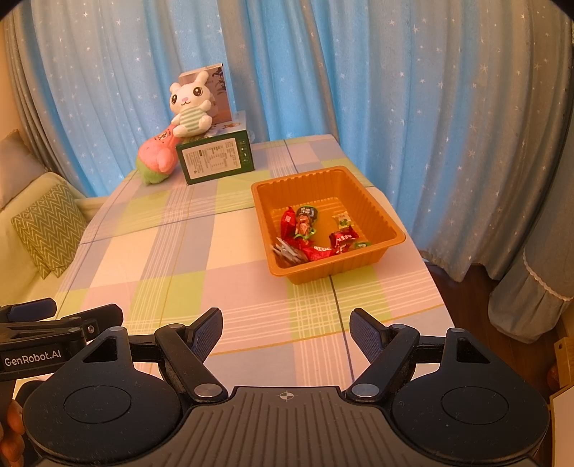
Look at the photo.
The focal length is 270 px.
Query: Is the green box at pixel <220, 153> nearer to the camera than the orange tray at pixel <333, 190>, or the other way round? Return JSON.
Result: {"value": "orange tray"}
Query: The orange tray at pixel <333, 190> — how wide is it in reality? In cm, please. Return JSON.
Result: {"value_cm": 21.2}
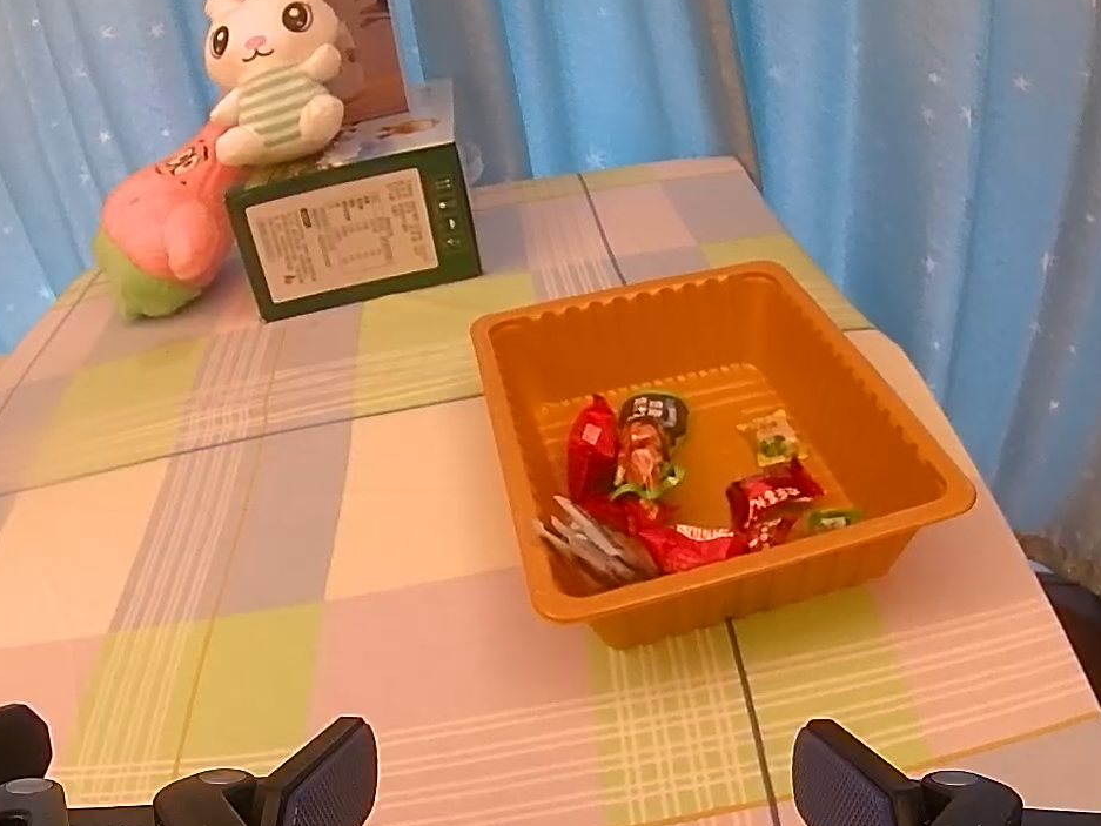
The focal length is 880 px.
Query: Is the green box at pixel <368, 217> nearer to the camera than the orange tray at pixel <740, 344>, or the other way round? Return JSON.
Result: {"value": "orange tray"}
